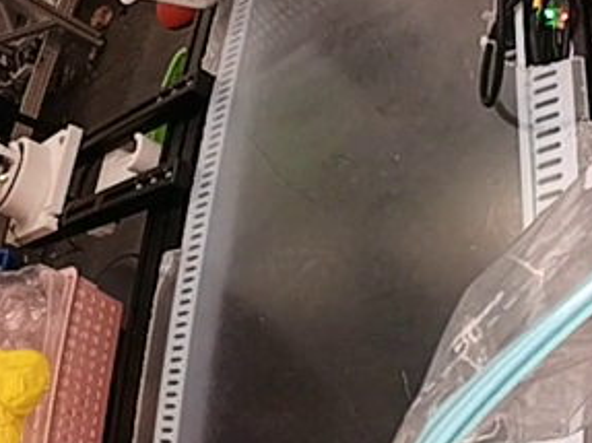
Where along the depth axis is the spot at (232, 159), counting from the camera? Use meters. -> 0.682 m from the camera.
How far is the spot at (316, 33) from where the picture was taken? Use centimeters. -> Approximately 65.1 cm.
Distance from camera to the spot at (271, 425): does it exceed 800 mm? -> no
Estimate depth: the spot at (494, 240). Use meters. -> 0.430 m.
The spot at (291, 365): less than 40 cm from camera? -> no
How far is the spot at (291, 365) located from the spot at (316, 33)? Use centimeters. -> Roughly 31.1 cm in a straight line.
